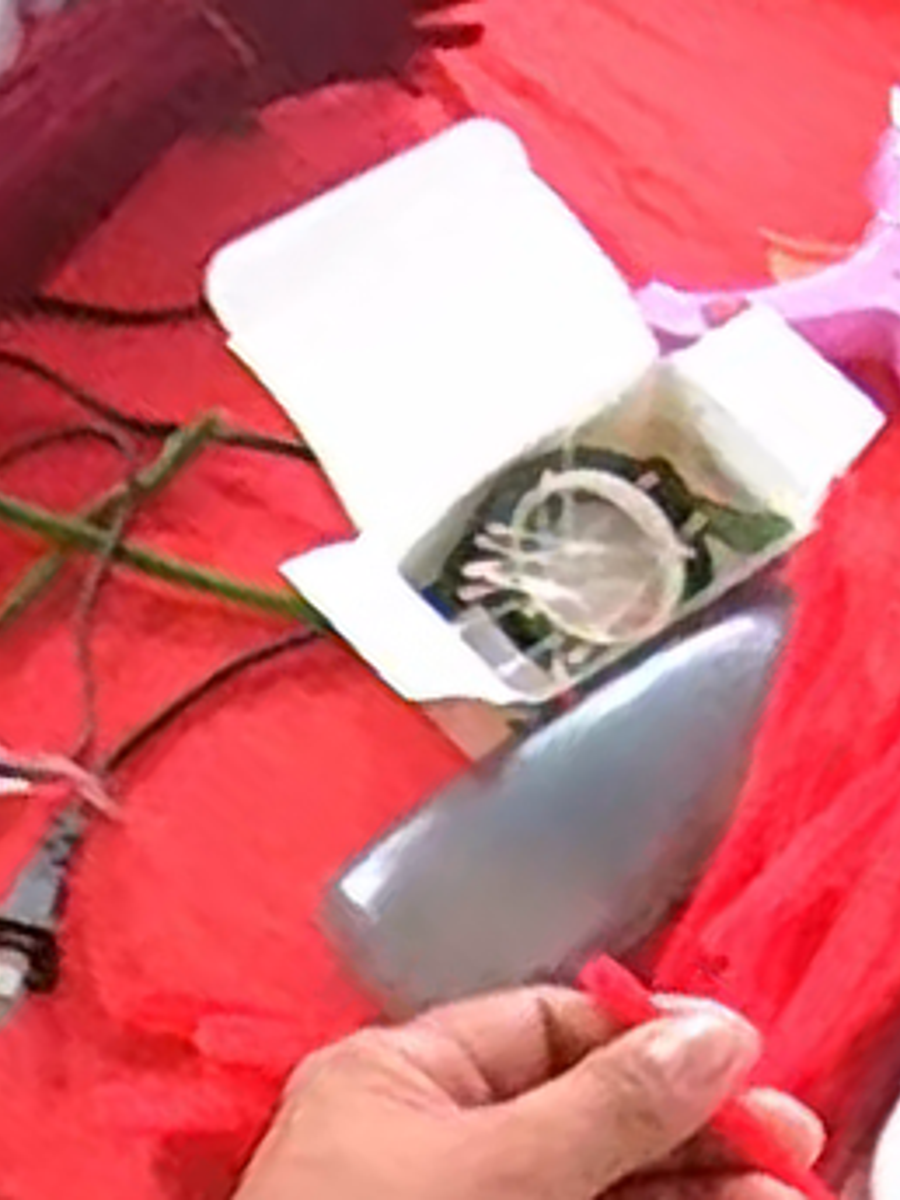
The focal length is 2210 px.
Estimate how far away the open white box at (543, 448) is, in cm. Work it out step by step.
Endpoints: (290, 212), (695, 613)
True size ≈ 15.0 cm
Size in pixels = √((695 - 290)² + (613 - 212)²) = 570 px
Distance = focal length × true size / size in pixels = 2210 × 15.0 / 570 = 58.2 cm
